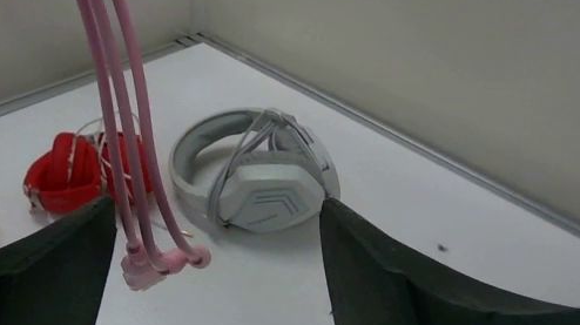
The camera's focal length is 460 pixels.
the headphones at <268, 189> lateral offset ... 4.0 cm right
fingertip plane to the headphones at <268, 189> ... 19.1 cm
